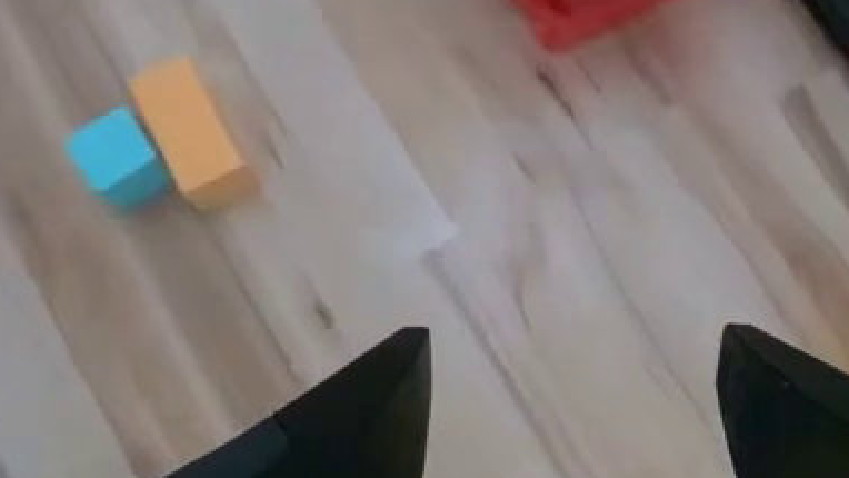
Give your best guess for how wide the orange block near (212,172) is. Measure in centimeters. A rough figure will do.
Just about 3 centimeters.
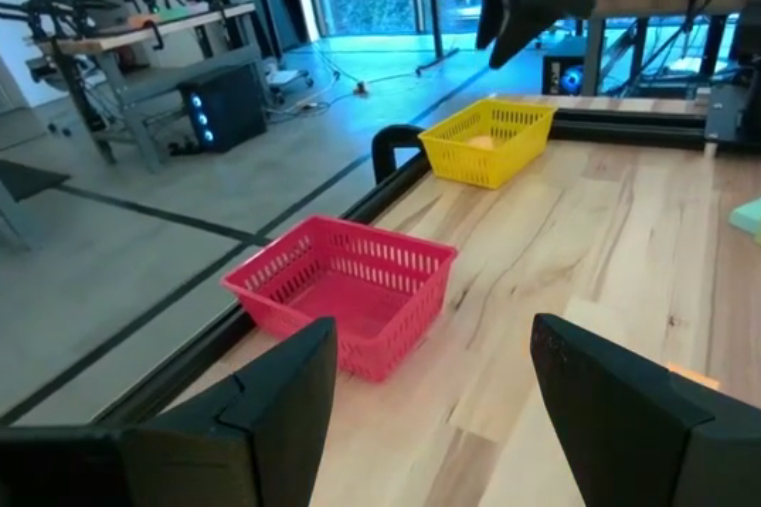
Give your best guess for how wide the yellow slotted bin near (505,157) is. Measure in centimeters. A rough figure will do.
Just about 18 centimeters.
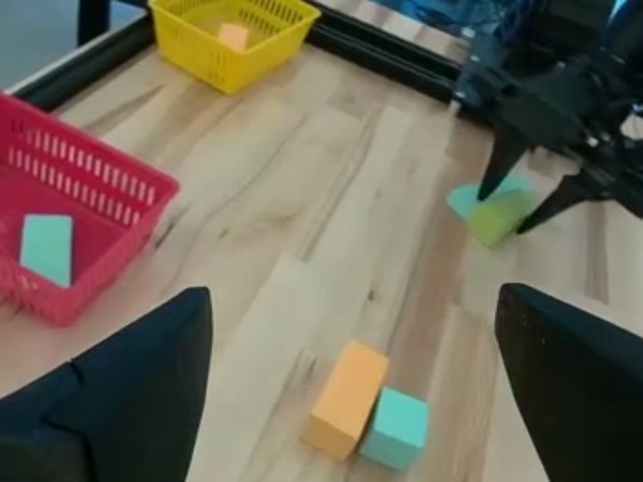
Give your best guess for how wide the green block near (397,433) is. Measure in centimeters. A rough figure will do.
Just about 3 centimeters.
